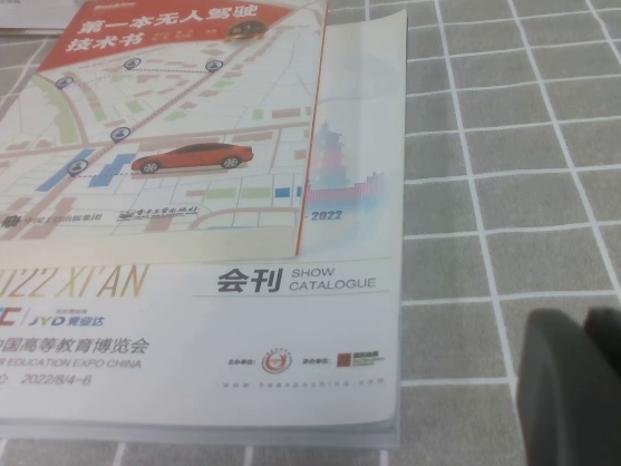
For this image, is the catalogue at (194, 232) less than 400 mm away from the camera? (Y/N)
Y
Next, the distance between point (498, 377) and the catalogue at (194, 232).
142 mm
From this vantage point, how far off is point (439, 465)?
218 mm
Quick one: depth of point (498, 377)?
237 mm
